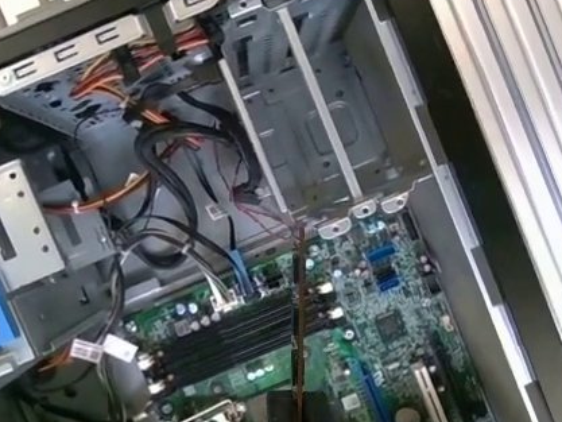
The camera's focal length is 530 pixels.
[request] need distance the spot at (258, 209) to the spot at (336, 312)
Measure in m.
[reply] 0.098 meters
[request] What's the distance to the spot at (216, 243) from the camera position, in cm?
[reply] 41.7 centimeters
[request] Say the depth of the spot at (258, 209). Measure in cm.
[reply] 41.5 centimeters
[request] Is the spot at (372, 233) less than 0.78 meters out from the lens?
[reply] yes
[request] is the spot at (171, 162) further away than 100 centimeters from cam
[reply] no
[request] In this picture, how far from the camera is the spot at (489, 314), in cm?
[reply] 27.1 centimeters
